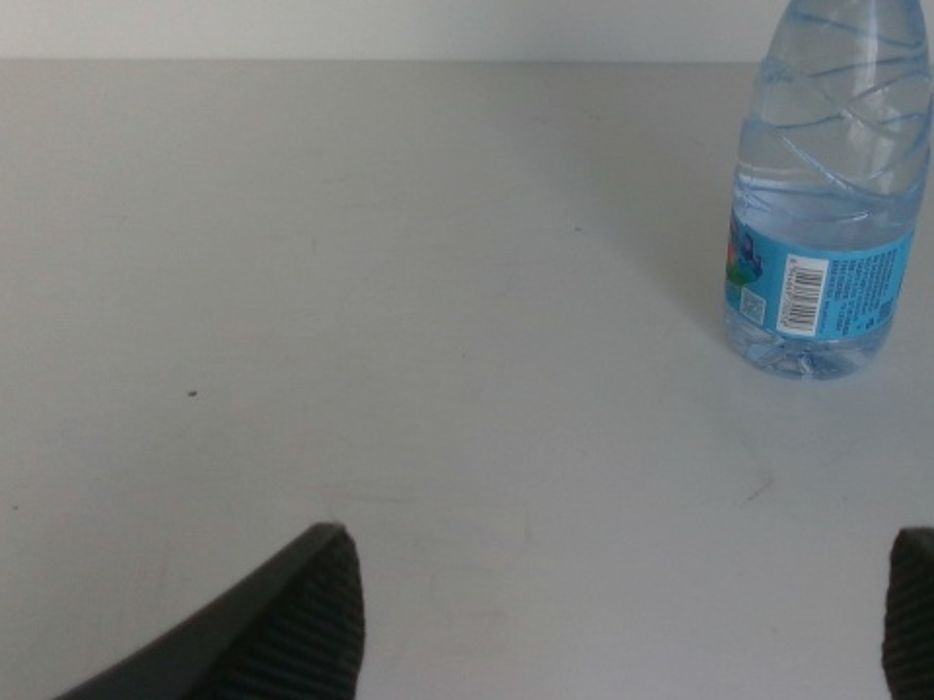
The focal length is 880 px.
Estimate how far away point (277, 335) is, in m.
0.37
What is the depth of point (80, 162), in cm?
48.5
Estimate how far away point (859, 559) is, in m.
0.28
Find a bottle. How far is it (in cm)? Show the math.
Location: (831, 172)
Opposite edges: (735, 170), (922, 198)
Span in pixels = sqrt((922 - 735)^2 + (198 - 170)^2) = 189 px
Physical span ≈ 6.4 cm
Depth = focal length * physical span / span in pixels = 880 * 6.4 / 189 = 29.8 cm
